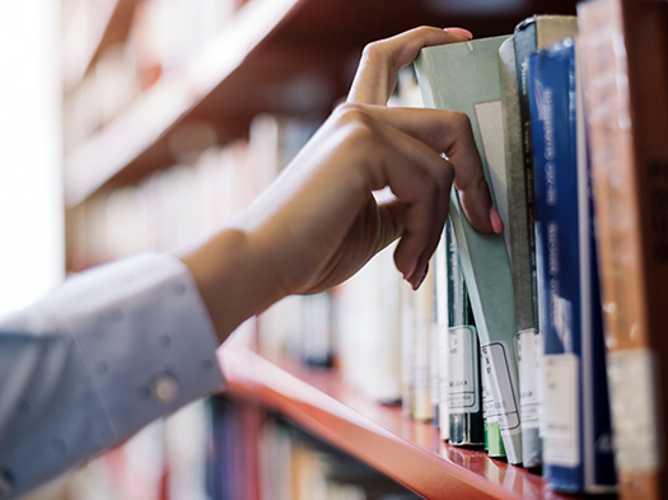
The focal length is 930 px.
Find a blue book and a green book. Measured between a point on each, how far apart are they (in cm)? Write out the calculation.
Blue book: at (566, 283), depth: about 44.0 cm
Green book: at (480, 250), depth: about 52.1 cm
Gap in the image plane: about 3.5 cm
Depth gap = 52.1 - 44.0 = 8.1 cm
Total distance = sqrt(gap in the image plane^2 + depth gap^2) = sqrt(3.5^2 + 8.1^2) = 8.8 cm
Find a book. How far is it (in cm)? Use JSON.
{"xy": [522, 210], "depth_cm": 50.5}
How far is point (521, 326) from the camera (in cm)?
50.5
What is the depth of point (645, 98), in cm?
40.2
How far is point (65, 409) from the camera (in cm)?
50.6
